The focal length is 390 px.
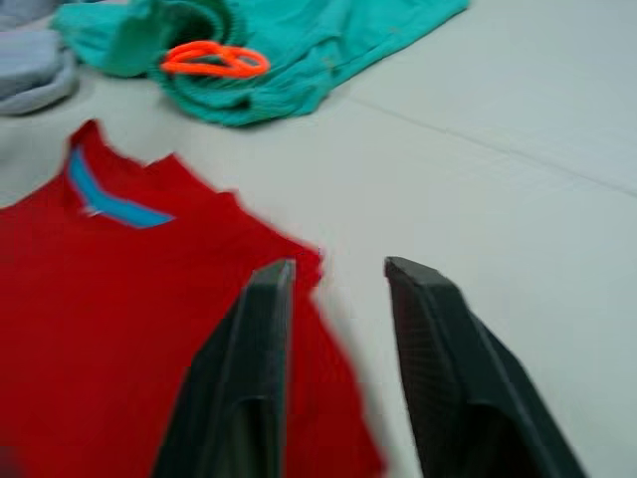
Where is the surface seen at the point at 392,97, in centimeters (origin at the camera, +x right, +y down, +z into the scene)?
(5.2, -9.8, 27.7)

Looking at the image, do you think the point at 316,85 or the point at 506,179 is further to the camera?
the point at 316,85

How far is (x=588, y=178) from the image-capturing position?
19.4 centimetres

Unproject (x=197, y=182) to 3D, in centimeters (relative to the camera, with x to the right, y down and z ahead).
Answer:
(-6.9, -2.9, 21.8)

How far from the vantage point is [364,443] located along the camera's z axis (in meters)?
0.118

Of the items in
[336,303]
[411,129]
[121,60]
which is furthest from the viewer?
[121,60]

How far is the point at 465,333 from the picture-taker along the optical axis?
2.56 inches

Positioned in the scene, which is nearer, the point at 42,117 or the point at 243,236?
the point at 243,236

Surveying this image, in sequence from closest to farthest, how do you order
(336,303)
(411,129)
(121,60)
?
(336,303), (411,129), (121,60)

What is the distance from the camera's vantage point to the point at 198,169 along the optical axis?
241 millimetres

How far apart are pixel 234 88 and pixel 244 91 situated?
0.024 m

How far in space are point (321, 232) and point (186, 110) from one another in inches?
6.74

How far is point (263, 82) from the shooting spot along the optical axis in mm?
279

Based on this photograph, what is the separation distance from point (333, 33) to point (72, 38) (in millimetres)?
280

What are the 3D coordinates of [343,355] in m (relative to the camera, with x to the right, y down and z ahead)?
(0.009, 0.044, 0.142)

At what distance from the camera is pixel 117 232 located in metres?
0.194

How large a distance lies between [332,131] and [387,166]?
5.2cm

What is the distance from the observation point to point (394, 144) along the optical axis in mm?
234

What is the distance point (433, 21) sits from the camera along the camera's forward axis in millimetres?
359

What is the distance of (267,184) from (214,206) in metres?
0.038

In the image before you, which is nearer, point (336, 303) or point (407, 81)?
point (336, 303)

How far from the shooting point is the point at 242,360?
62 mm

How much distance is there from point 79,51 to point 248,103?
0.766 ft
